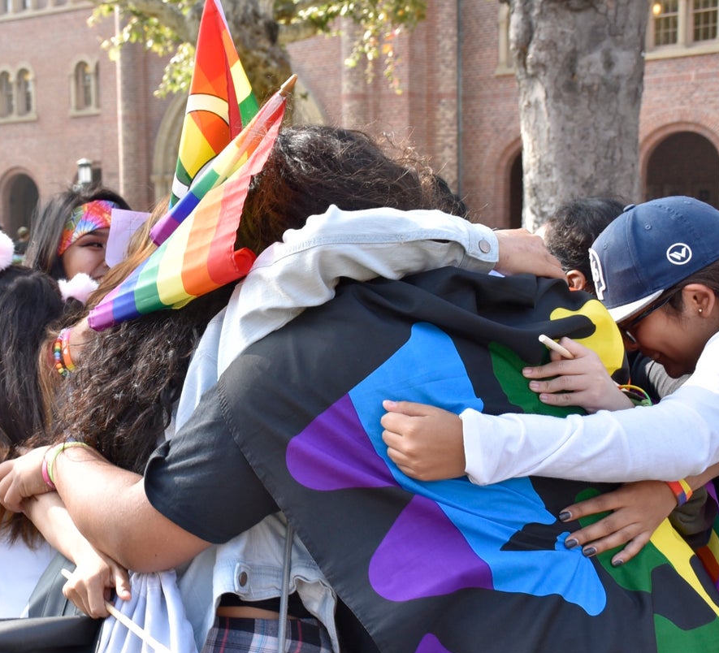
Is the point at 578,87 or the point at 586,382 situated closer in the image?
the point at 586,382

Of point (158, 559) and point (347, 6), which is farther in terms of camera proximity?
point (347, 6)

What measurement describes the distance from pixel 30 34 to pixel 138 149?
5415mm

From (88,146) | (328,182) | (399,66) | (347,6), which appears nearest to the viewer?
(328,182)

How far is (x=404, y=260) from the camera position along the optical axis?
155 centimetres

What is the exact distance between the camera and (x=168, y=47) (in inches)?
470

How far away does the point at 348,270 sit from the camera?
1.51 meters

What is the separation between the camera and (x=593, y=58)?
4820 mm

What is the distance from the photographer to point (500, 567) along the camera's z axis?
1.44 meters

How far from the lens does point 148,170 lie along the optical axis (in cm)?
2208

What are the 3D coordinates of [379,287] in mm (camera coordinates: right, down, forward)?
(35, -68, 1531)

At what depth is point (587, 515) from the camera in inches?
62.8

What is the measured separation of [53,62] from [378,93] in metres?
10.4

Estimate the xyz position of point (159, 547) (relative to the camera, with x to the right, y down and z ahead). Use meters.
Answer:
(-0.34, 0.38, 1.52)

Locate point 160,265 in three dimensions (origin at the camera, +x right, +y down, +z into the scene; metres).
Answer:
(-0.37, -0.11, 1.64)

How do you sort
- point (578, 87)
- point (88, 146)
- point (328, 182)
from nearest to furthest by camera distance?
point (328, 182) → point (578, 87) → point (88, 146)

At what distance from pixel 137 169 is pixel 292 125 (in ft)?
68.8

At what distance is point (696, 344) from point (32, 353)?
1.71 meters

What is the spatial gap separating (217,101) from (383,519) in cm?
100

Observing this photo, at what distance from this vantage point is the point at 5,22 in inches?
963

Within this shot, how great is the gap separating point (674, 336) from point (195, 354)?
1.17 m

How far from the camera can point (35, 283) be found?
255 cm

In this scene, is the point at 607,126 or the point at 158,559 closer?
the point at 158,559
